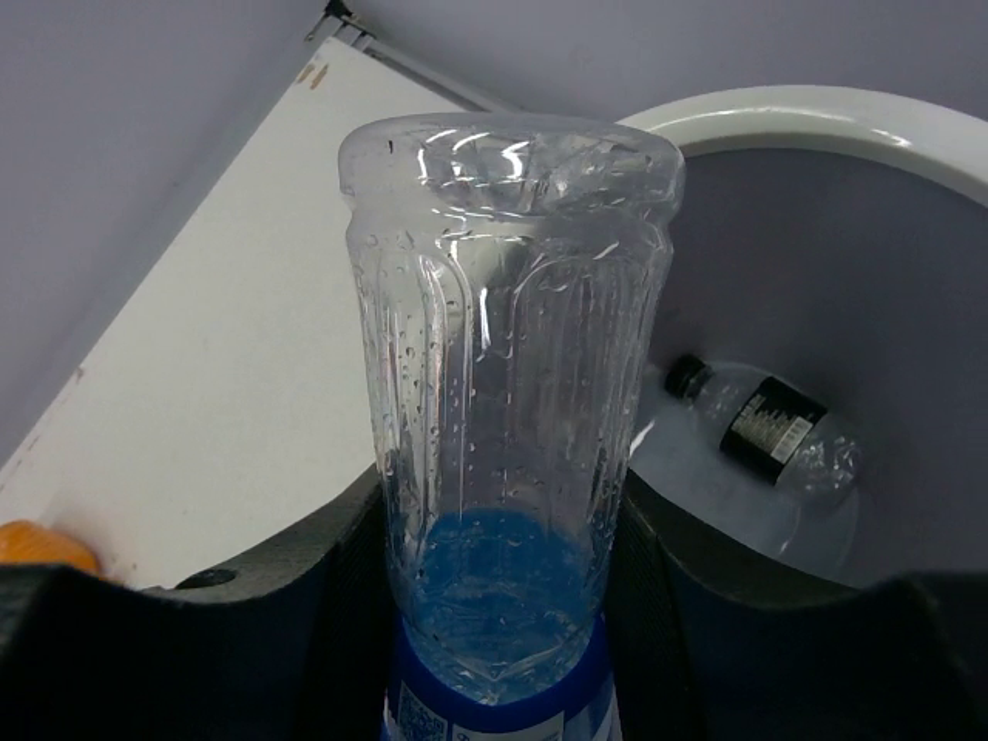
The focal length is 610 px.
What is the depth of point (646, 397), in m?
0.467
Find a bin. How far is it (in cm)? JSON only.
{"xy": [801, 118], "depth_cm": 20.8}
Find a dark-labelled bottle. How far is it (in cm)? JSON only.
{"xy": [757, 425], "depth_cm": 41.0}
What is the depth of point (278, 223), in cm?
60.6
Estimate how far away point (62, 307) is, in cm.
61.9
